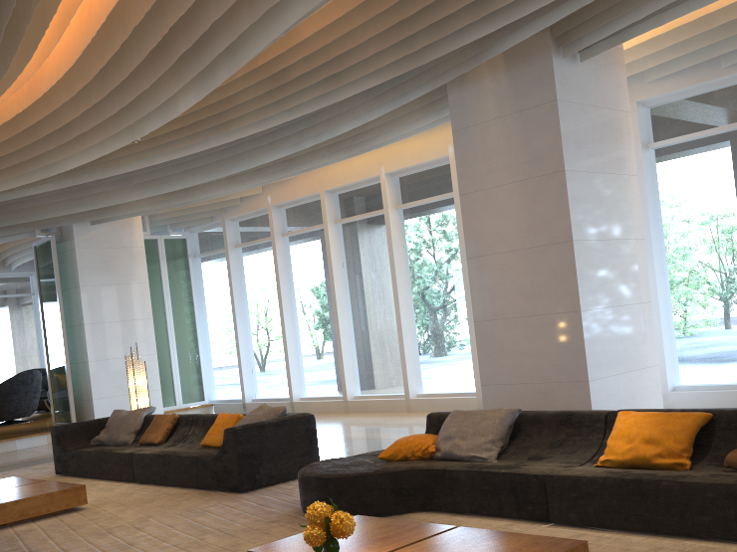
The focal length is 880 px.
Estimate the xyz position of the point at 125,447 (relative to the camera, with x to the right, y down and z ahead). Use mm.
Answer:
(-2657, 1883, 9752)

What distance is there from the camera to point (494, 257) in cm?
838

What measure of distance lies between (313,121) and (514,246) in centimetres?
314

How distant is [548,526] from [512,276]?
11.2 feet

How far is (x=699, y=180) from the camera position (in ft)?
31.6

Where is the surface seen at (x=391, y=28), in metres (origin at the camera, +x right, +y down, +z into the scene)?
(0.20, -2.08, 7.54)

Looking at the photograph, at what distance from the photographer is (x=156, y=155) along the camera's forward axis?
10.6m

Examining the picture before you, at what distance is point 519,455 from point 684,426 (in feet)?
4.19

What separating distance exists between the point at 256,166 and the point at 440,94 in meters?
3.79

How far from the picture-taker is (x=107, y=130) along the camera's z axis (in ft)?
30.9

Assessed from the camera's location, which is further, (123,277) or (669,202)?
(123,277)

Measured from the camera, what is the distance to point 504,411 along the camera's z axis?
6.15m

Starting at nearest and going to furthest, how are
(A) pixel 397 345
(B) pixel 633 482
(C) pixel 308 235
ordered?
(B) pixel 633 482, (A) pixel 397 345, (C) pixel 308 235

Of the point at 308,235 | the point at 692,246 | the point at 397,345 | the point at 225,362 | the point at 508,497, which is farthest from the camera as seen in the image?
the point at 225,362

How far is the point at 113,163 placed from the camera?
10948mm

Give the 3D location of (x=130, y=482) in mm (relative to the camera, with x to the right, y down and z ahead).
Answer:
(-2407, 2104, 8996)

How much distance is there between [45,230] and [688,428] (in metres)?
12.9

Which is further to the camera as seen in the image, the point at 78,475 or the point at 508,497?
the point at 78,475

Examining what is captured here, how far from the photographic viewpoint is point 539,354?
317 inches

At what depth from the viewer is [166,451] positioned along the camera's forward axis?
8707 mm

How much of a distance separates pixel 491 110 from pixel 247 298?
8509mm

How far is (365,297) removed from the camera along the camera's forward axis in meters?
13.7
